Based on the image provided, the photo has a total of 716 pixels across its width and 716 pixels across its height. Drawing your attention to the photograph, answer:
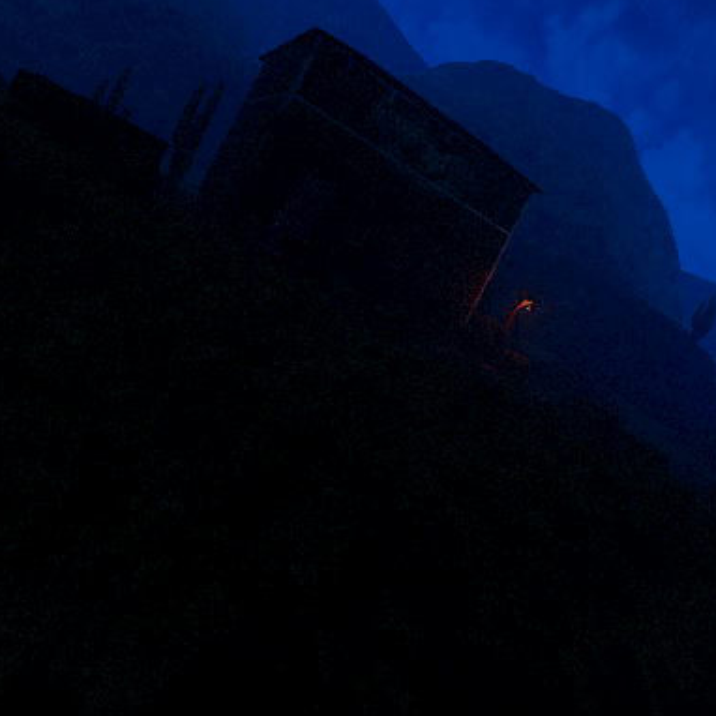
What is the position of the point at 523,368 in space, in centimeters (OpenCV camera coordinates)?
(696, 38, 2417)

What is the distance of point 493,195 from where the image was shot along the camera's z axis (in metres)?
22.3

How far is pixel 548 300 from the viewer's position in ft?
125

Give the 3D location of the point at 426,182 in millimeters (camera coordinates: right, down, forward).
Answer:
(2592, -6434, 21220)

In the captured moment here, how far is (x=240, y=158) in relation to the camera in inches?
836

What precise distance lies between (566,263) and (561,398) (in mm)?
16559

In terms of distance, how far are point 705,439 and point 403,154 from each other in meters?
23.5

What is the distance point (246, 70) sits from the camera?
49352 millimetres

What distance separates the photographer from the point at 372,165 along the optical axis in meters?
20.4

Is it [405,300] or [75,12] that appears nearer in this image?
[405,300]

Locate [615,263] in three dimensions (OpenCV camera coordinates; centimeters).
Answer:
(2174, -794, 4722)

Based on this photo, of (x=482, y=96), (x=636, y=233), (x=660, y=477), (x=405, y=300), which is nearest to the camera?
(x=660, y=477)

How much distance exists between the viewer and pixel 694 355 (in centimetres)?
3750

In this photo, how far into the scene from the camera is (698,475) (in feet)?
73.2

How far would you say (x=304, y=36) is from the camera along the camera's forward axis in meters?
19.3

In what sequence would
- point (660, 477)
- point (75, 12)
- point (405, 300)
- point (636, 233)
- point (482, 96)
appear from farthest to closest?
point (482, 96)
point (636, 233)
point (75, 12)
point (405, 300)
point (660, 477)

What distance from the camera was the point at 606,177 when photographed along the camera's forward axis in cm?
5482

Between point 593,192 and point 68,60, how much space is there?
41.9 m

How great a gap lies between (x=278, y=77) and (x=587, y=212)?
36.6 m

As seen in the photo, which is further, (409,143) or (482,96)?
(482,96)

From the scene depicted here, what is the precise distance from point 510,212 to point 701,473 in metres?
13.4

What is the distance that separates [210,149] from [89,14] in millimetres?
12088

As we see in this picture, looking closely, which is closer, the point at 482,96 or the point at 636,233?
the point at 636,233
